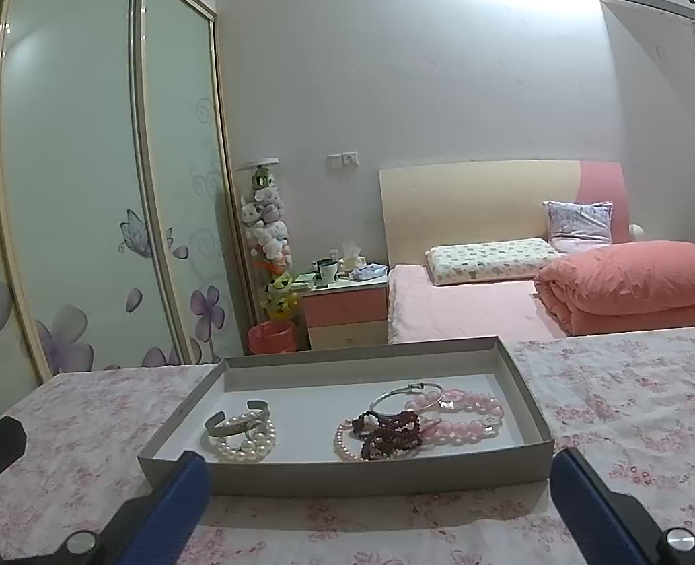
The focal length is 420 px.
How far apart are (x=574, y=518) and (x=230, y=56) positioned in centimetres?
276.2

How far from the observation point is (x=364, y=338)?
2.161m

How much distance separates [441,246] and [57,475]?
2.093 m

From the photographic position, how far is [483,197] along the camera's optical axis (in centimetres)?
220.3

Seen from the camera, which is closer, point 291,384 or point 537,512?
point 537,512

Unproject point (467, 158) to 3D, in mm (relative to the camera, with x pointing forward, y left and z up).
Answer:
(2234, -671, 725)

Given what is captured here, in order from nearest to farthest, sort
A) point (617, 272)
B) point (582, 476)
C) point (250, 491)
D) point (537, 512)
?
point (582, 476) → point (537, 512) → point (250, 491) → point (617, 272)

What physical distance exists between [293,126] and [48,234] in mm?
1608

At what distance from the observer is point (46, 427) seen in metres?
0.427

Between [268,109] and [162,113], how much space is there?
77.3cm

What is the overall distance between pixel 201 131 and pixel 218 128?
0.760ft

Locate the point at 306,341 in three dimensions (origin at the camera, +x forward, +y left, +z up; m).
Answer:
(2.310, 0.232, -0.326)

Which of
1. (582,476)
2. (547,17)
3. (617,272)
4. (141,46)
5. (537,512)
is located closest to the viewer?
(582,476)

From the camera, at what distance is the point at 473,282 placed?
1874 mm

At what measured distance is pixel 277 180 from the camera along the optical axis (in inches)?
94.12

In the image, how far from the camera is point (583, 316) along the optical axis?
1.135 m

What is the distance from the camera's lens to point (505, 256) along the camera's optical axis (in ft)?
6.257

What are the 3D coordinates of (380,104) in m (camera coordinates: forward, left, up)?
(2.237, -0.171, 1.034)

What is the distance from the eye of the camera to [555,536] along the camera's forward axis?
0.195 metres

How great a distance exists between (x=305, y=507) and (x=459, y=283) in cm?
171.7

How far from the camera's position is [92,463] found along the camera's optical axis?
0.341 meters

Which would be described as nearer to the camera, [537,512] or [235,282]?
[537,512]

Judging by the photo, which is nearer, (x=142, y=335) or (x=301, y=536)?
(x=301, y=536)
